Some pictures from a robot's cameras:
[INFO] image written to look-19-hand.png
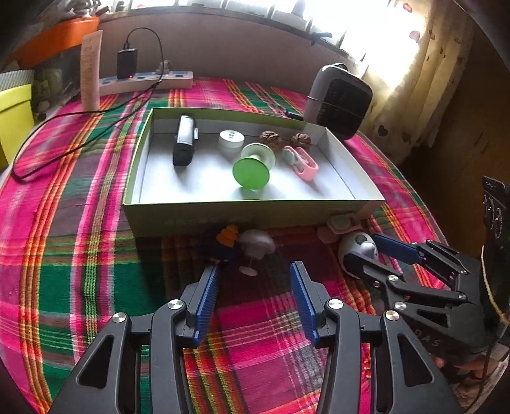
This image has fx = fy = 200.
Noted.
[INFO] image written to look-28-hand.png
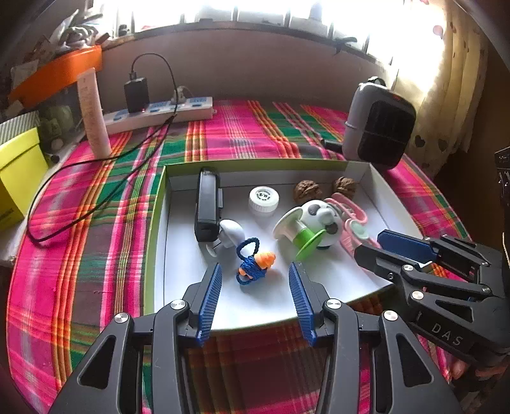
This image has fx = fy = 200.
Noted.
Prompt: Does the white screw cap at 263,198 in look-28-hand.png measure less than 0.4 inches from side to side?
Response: No

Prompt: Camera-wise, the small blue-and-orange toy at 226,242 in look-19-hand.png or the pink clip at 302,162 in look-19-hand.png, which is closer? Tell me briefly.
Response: The small blue-and-orange toy, I think.

